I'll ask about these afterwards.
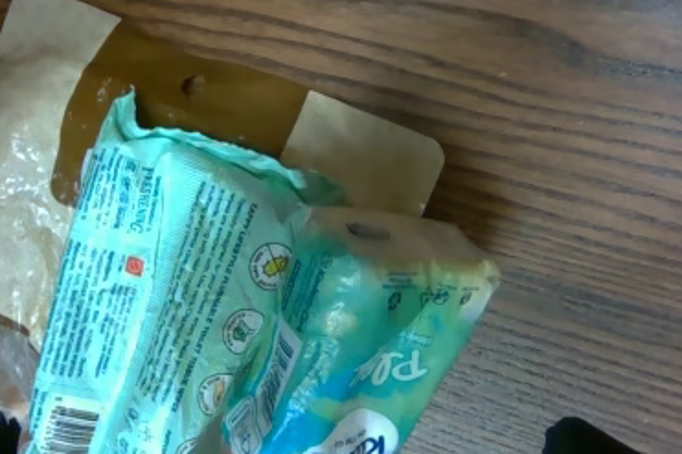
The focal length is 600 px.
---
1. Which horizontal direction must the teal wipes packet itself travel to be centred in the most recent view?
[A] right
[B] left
A
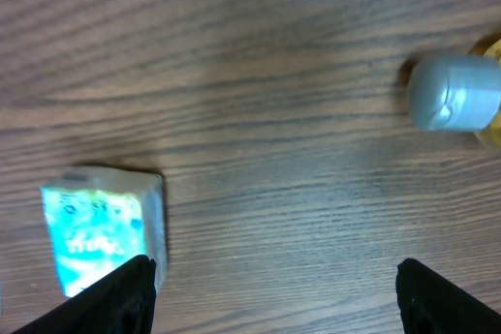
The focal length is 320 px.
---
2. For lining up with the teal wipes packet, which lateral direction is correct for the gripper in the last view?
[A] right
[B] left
B
